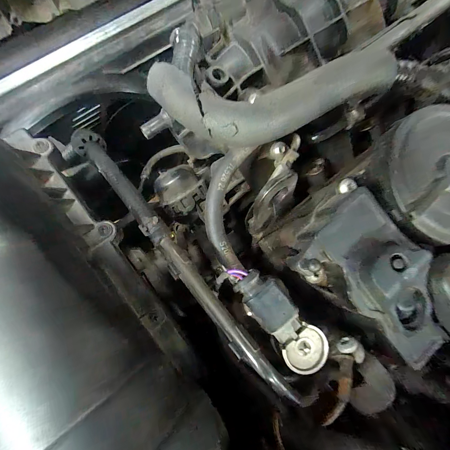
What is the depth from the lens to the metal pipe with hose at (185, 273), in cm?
19.6
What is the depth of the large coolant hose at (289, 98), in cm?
19.4
